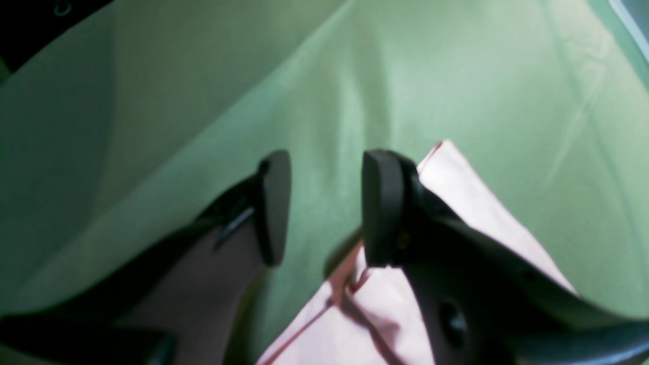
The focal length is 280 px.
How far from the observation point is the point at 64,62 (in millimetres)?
164

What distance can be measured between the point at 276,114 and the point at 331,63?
63 mm

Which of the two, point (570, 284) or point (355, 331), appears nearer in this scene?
point (355, 331)

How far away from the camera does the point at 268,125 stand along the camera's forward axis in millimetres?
190

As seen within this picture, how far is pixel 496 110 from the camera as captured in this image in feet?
0.832

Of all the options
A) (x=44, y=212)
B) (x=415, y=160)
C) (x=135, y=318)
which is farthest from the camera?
(x=415, y=160)

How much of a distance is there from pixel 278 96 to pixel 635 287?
37.1cm

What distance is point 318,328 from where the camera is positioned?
171 millimetres

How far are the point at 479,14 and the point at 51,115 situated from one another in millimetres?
359

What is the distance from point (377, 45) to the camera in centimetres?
23.0

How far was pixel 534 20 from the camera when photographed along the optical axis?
0.300 meters

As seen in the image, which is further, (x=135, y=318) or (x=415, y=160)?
(x=415, y=160)

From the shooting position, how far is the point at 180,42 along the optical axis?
0.609ft

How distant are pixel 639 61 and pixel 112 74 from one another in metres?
0.570

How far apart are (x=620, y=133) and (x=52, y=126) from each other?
0.505m

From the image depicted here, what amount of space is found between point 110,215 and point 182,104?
7.9 cm

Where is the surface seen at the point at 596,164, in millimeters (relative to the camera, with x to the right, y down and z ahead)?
(271, -21, 277)

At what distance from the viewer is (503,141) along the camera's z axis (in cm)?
24.8

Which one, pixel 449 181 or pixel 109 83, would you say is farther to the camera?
pixel 449 181

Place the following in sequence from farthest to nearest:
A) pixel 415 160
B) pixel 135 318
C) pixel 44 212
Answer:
pixel 415 160 → pixel 44 212 → pixel 135 318

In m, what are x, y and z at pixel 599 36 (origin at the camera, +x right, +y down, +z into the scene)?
(0.331, -0.183, 0.331)

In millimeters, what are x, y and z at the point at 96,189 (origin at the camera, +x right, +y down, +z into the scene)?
(-133, 2, 155)

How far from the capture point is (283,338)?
16.5 cm
